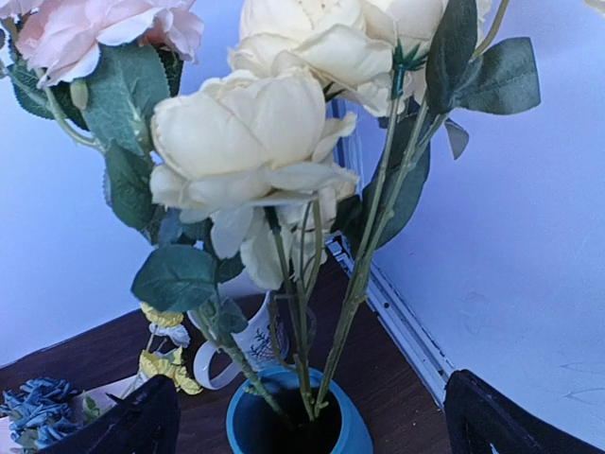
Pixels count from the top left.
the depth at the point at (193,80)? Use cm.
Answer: 32.6cm
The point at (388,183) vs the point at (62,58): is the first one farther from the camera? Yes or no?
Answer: Yes
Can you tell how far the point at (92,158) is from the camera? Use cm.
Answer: 32.4cm
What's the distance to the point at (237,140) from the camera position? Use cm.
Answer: 7.6cm
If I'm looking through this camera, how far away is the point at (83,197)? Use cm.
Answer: 34.5cm
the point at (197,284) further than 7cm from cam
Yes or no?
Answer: Yes
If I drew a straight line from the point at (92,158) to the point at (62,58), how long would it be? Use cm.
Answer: 31.8cm
